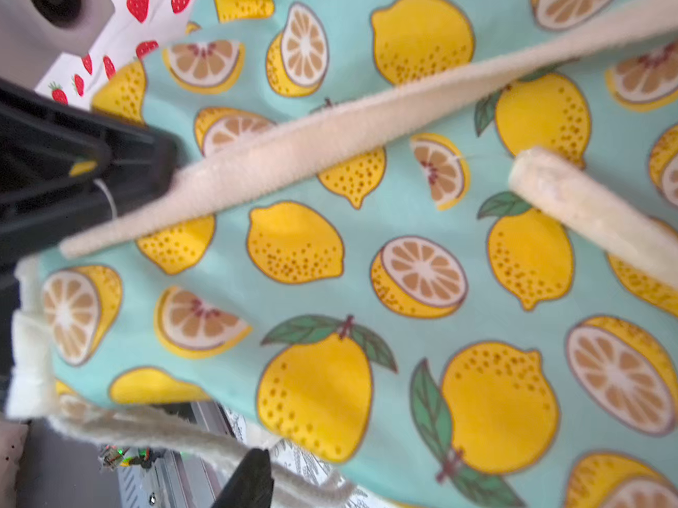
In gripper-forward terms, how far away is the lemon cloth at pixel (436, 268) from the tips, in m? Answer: 0.012 m
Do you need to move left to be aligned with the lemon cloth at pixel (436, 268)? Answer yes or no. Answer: no
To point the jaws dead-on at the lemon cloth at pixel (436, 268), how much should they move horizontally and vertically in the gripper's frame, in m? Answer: right: 0.023 m / up: 0.052 m
